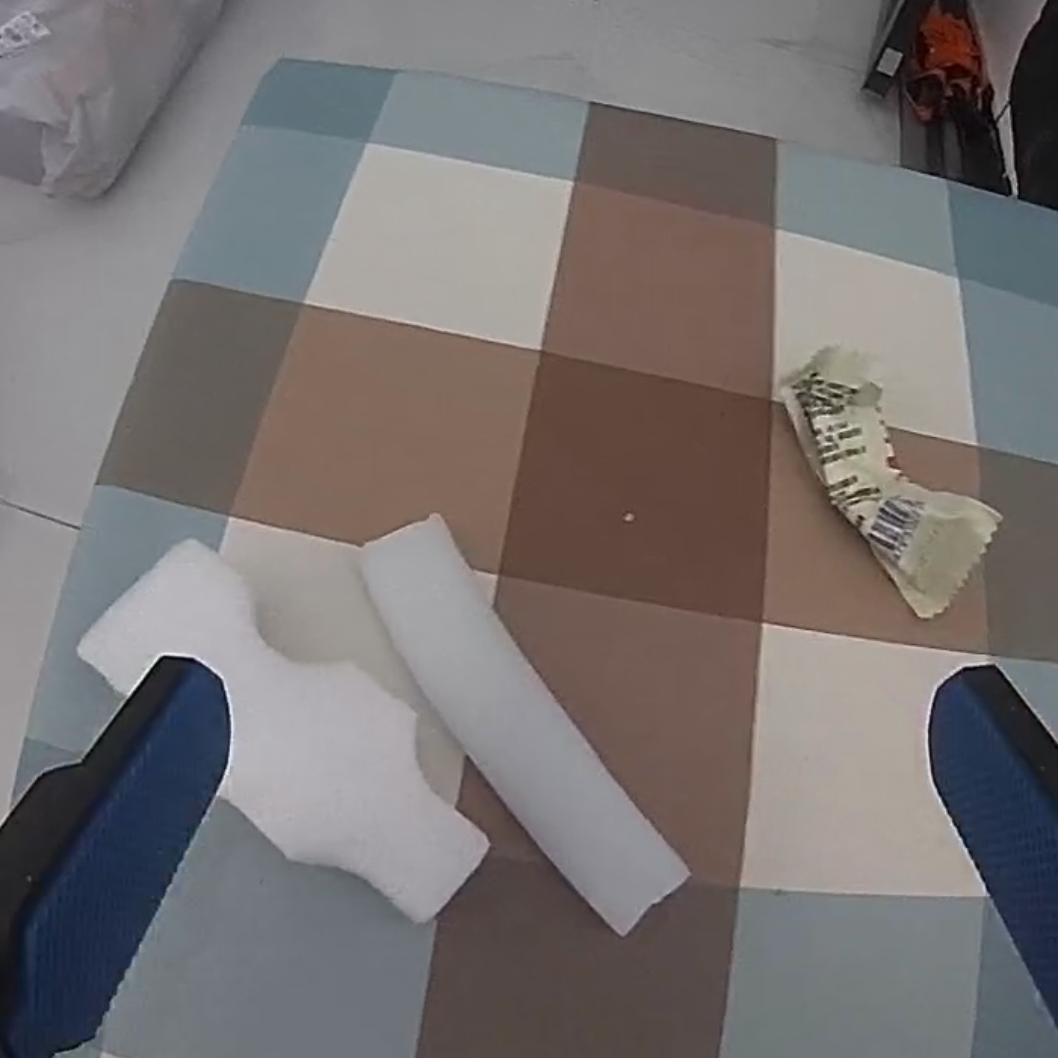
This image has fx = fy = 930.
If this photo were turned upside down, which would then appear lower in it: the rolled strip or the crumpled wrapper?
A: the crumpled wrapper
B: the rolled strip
A: the crumpled wrapper
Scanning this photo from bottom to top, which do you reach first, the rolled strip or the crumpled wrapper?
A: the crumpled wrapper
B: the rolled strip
B: the rolled strip
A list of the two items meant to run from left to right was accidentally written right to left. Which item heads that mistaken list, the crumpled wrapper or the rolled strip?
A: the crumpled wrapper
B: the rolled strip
A: the crumpled wrapper
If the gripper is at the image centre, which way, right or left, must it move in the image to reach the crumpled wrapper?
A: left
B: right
B: right
